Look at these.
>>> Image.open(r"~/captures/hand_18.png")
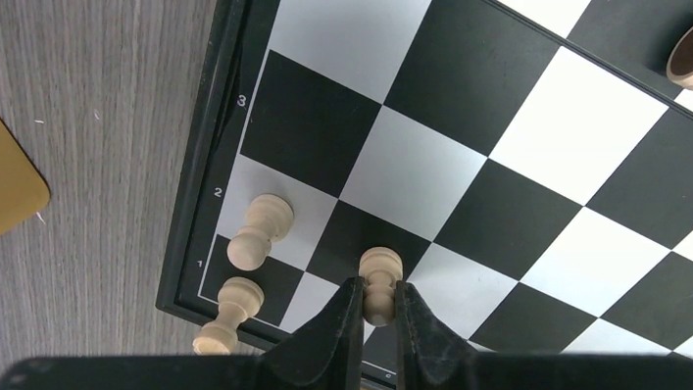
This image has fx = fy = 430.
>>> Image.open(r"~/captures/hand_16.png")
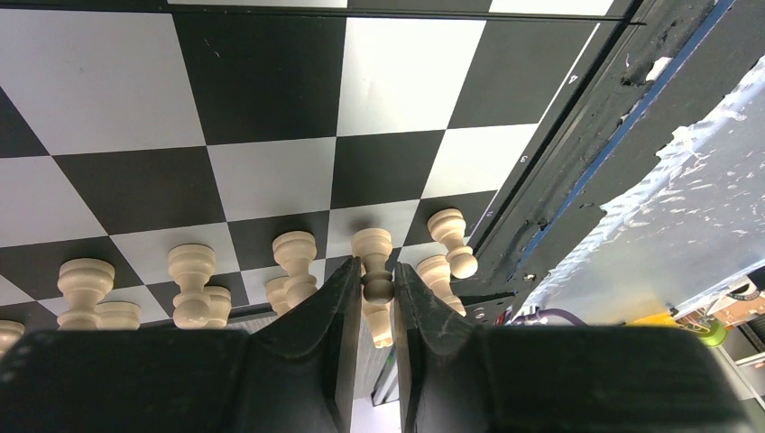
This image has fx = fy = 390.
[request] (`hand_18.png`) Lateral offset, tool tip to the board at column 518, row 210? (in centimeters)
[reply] right: 4.7 centimeters
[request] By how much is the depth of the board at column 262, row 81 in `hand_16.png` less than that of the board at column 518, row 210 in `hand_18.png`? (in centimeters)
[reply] 4.4 centimeters
